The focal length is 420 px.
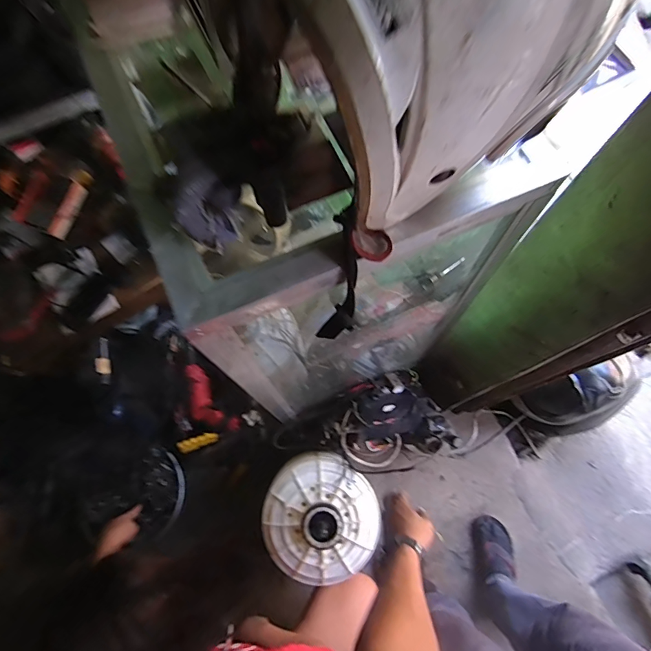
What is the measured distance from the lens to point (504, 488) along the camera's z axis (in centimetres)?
131.7

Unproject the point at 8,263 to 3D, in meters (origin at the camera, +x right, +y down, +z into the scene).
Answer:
(-0.866, -0.168, 1.142)

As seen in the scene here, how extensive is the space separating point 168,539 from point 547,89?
1320 mm

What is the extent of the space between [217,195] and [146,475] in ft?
3.517

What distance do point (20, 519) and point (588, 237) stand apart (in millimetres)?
1619

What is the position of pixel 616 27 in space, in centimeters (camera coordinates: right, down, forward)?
(18.3, -18.7, 26.4)

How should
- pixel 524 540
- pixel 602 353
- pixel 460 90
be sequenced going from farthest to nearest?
pixel 524 540, pixel 602 353, pixel 460 90

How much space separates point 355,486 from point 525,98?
0.894 metres

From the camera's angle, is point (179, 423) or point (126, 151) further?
point (179, 423)

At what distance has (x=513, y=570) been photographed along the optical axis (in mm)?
1188

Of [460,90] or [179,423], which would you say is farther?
[179,423]

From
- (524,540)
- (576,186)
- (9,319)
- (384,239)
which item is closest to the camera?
(384,239)

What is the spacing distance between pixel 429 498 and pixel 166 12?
4.287 ft

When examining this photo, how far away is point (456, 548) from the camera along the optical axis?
4.124ft

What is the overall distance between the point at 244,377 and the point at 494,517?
0.885 metres

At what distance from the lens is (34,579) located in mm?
1259

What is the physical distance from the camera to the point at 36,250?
3.831 feet

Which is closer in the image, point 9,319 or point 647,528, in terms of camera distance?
point 9,319

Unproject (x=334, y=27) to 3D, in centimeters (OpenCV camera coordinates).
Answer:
(0.5, -14.5, 20.5)

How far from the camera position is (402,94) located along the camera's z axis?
22.1 centimetres

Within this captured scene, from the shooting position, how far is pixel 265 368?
1.057 meters

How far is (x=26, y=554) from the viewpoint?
1.264 m

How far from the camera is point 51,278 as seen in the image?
45.02 inches
